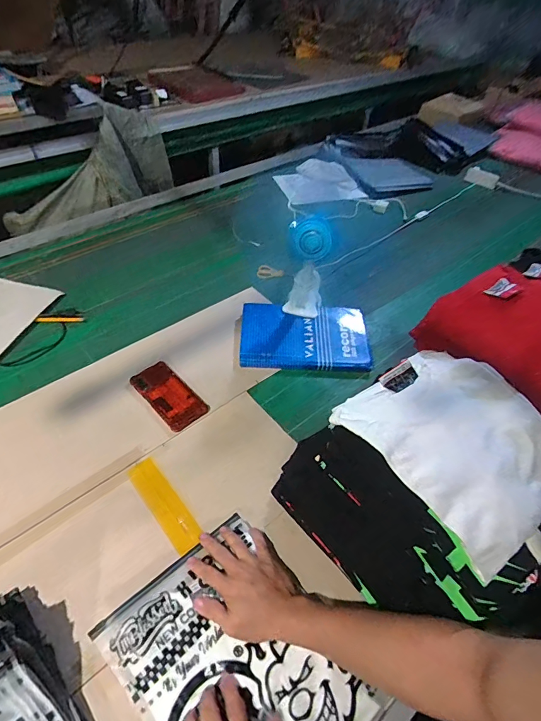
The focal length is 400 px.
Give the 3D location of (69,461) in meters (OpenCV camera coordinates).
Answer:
(-0.355, 0.178, 0.709)

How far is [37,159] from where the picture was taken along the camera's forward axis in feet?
5.037

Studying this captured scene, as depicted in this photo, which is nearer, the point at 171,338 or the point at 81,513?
the point at 81,513

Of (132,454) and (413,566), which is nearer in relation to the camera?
(413,566)

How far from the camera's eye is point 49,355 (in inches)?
33.84

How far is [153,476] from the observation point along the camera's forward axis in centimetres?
68.3

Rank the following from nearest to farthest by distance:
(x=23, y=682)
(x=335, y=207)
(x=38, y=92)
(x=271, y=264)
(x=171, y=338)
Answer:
1. (x=23, y=682)
2. (x=171, y=338)
3. (x=271, y=264)
4. (x=335, y=207)
5. (x=38, y=92)

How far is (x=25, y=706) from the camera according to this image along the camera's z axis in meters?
0.434

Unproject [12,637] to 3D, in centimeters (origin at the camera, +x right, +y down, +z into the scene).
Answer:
(-29.7, 31.9, 46.2)

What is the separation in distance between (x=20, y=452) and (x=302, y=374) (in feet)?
1.785

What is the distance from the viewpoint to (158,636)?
52.4 centimetres

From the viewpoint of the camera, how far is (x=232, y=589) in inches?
21.47

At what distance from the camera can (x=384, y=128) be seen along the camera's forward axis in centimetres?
163.8

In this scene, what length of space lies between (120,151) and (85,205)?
0.860 feet

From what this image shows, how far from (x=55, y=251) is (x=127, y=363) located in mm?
463

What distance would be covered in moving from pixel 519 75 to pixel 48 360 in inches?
102.85

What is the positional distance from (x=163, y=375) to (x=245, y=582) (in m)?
0.421

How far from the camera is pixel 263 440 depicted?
0.736m

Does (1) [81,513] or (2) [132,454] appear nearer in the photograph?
(1) [81,513]

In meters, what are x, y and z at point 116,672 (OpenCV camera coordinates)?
(-0.192, 0.390, 0.502)

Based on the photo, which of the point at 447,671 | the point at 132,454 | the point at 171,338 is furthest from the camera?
the point at 171,338

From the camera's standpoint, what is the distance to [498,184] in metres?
1.470

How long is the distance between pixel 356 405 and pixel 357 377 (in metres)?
0.321
